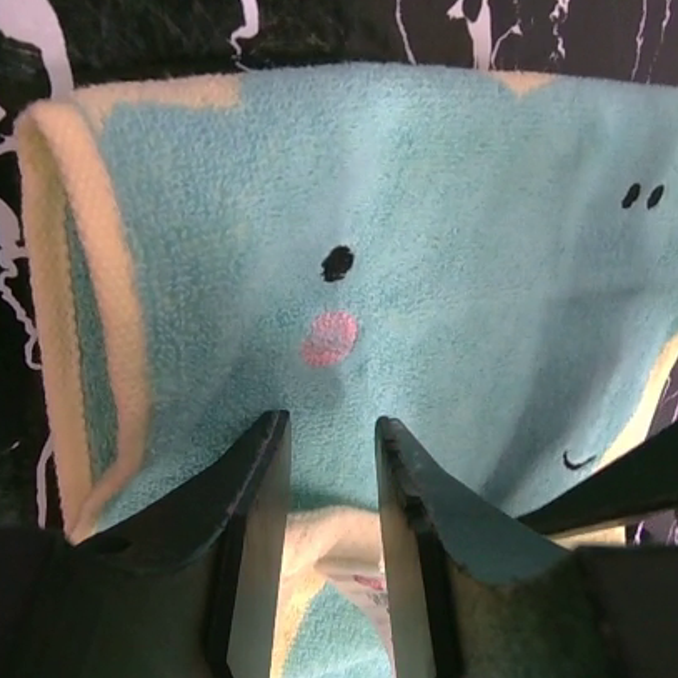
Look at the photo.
the towel at (483, 259) depth (from camera):
16.8 cm
the towel at (483, 259) horizontal side vs hand:
Right
